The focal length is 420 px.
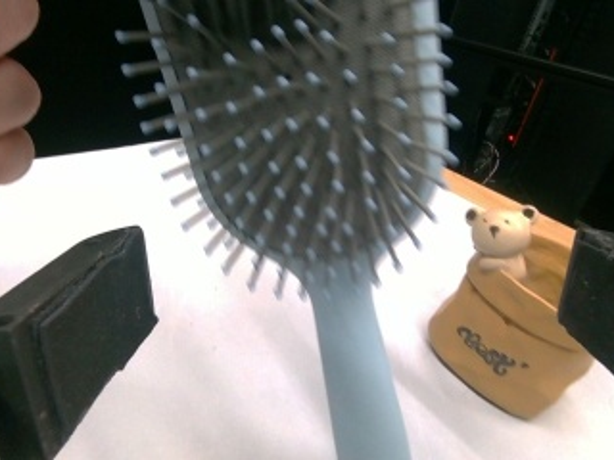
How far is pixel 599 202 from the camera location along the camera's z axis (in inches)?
59.30

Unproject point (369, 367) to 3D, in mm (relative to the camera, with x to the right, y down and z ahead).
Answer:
(21, 45, 137)

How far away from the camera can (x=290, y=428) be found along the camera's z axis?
205 millimetres

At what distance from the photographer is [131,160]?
1.381 ft

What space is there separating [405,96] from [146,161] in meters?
0.374

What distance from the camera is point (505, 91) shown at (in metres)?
1.760

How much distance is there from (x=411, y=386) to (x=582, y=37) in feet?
5.539

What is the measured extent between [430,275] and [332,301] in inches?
8.41

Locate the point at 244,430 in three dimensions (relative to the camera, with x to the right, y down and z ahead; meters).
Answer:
(-0.030, 0.097, 0.201)

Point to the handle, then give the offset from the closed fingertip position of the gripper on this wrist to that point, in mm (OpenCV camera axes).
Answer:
[350,374], offset (2, 41, 25)

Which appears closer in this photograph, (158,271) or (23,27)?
(23,27)

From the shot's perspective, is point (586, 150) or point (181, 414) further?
point (586, 150)

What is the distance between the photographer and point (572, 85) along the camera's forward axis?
3.094 feet

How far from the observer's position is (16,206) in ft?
1.089

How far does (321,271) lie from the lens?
0.408 ft

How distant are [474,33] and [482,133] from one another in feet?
1.343

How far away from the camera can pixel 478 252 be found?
0.216m

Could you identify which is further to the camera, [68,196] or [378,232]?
[68,196]
